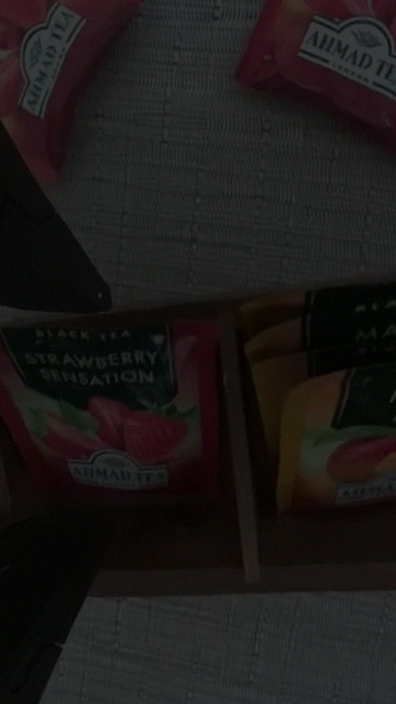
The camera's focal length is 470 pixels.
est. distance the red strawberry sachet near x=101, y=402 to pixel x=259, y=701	15.6 centimetres
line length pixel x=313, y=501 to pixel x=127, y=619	11.4 centimetres
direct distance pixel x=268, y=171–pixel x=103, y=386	9.0 centimetres
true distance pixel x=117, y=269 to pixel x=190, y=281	2.6 centimetres
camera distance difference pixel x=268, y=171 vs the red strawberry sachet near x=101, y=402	3.5 centimetres
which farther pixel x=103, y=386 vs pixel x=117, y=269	Pixel x=117, y=269
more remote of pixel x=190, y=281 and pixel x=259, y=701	Pixel x=259, y=701
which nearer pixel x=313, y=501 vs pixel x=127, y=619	Pixel x=313, y=501
